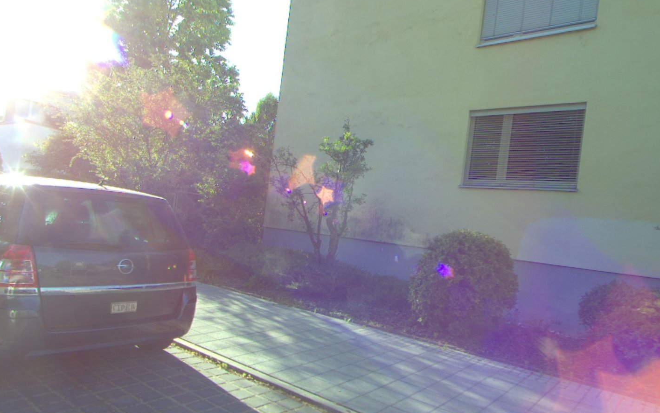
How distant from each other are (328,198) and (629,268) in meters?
5.67

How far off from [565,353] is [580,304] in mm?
1892

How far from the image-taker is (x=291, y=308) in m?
7.41

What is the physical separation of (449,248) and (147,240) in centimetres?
383

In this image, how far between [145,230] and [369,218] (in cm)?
708

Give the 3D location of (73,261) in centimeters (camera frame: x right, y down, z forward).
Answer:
(-192, 40, 359)

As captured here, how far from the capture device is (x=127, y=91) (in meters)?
11.3

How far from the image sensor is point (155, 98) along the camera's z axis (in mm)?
11309

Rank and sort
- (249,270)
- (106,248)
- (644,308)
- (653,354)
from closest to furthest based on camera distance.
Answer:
1. (106,248)
2. (653,354)
3. (644,308)
4. (249,270)

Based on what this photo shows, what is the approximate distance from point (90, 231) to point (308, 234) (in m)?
8.29

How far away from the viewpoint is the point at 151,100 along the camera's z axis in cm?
1130

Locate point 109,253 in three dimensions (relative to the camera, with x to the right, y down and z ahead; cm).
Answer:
(-174, 36, 378)

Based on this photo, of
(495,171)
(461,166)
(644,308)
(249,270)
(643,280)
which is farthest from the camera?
(495,171)

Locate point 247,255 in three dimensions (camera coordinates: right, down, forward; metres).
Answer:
(-1.74, 1.02, 9.98)

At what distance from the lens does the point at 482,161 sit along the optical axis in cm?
903

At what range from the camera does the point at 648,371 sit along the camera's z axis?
16.0ft

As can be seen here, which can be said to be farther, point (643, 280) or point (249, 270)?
point (249, 270)

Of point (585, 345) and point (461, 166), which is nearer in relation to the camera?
point (585, 345)

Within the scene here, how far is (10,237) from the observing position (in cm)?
350

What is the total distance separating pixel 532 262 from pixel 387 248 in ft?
10.5

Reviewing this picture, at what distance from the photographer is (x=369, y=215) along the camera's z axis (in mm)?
10687

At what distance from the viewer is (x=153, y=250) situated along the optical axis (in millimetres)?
4100

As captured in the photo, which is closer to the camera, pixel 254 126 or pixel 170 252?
pixel 170 252
